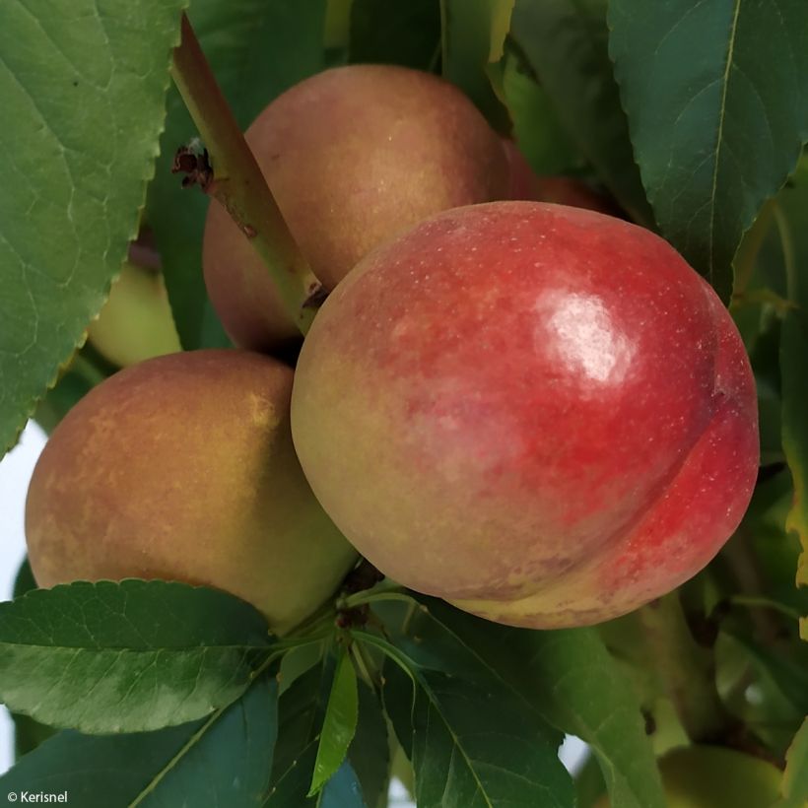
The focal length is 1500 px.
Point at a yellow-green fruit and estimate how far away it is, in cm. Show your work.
Pixel: (185, 486)
Edge pixels: (43, 453), (351, 548)
Size in the image = sqrt((351 - 43)**2 + (548 - 453)**2) = 322 px
Real size ~ 5.3 cm
Depth = focal length * real size / size in the image = 1500 * 5.3 / 322 = 24.7 cm
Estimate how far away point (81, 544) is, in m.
0.245
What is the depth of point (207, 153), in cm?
24.2
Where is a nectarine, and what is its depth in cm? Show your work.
Pixel: (528, 415)
Edge pixels: (300, 360), (753, 470)
Size in the image = sqrt((753 - 300)**2 + (470 - 360)**2) = 466 px
Real size ~ 6.7 cm
Depth = focal length * real size / size in the image = 1500 * 6.7 / 466 = 21.6 cm
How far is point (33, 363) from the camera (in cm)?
20.9
